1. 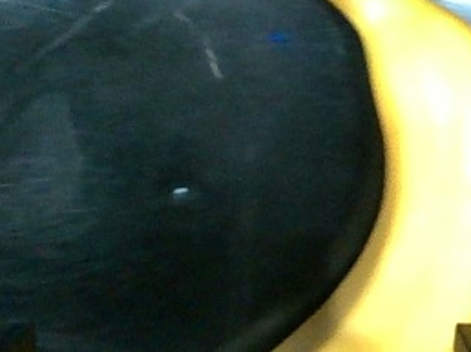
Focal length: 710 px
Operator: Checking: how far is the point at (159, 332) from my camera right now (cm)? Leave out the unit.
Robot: 24.5
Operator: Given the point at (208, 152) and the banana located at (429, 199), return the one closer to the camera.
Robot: banana located at (429, 199)
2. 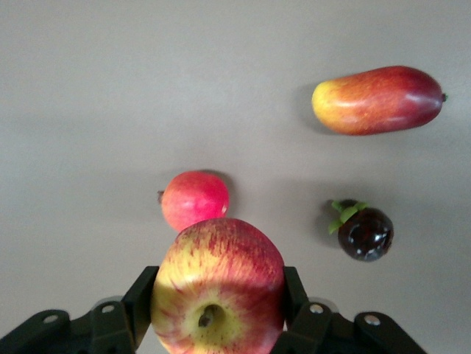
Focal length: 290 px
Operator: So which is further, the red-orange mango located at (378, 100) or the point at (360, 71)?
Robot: point at (360, 71)
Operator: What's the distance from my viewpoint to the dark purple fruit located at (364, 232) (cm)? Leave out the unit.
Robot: 30.4
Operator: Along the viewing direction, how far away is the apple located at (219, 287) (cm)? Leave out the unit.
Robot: 12.4
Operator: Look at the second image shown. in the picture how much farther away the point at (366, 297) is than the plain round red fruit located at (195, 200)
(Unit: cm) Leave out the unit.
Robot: 5.4
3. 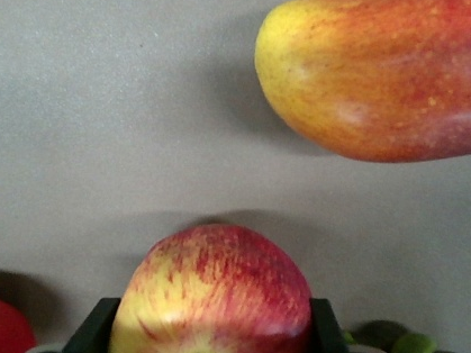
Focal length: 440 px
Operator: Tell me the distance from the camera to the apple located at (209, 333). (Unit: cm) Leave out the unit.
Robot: 12.5
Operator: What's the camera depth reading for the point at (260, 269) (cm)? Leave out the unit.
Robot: 13.6
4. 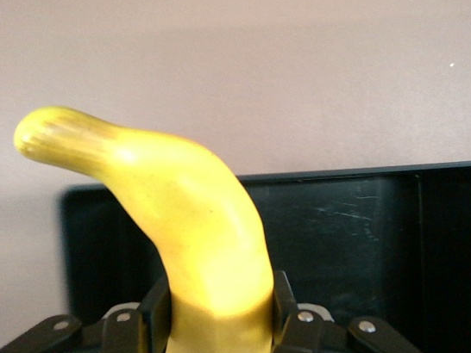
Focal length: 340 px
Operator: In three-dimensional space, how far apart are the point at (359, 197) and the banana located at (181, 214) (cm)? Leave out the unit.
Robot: 25.7
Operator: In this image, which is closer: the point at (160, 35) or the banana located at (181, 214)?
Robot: banana located at (181, 214)
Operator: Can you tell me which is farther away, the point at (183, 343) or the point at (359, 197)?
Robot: point at (359, 197)
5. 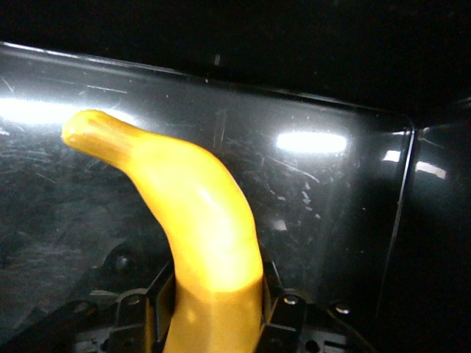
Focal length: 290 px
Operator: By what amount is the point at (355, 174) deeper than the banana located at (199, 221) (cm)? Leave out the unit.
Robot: 5.4
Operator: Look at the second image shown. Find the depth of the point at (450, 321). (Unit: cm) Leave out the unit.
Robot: 35.6
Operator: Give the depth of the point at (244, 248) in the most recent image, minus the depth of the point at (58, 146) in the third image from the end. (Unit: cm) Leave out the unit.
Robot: -6.7
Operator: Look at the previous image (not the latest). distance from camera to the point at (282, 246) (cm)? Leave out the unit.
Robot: 33.0
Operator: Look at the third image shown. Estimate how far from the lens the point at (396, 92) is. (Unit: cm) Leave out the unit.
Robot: 12.4
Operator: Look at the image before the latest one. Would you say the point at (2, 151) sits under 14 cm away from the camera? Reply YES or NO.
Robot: NO
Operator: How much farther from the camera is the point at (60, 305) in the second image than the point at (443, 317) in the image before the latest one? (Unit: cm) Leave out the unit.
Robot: 16.5
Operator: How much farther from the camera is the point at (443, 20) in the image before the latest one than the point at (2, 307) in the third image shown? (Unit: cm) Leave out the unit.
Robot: 14.6
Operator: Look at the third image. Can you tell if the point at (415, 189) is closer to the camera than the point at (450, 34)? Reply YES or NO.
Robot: NO
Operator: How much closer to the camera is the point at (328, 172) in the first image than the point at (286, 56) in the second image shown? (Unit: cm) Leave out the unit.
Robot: 9.6
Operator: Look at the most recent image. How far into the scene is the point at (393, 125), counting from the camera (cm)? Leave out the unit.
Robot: 16.4
